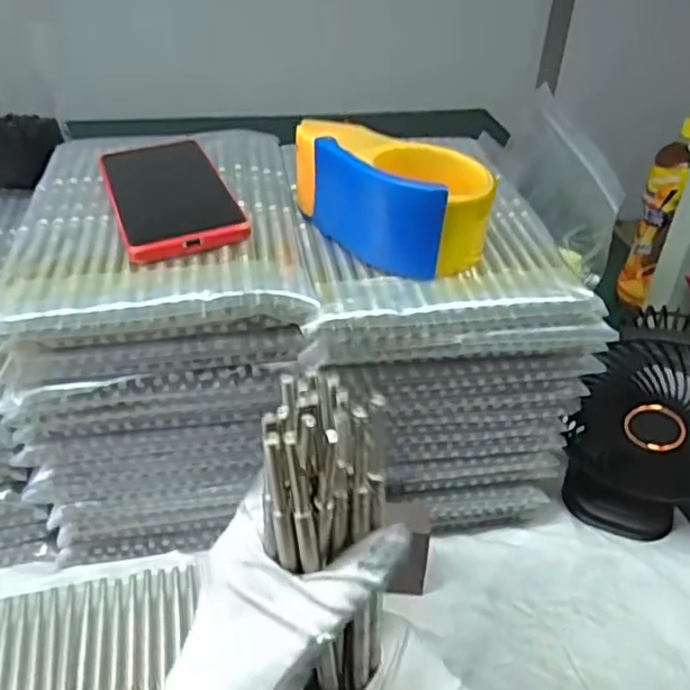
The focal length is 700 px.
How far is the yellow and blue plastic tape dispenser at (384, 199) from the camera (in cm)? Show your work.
Opposite edges: (295, 176), (488, 226)
True size ≈ 12.7 cm
Size in pixels = √((488 − 295)² + (226 − 176)²) = 199 px
Depth = focal length × true size / size in pixels = 700 × 12.7 / 199 = 44.7 cm
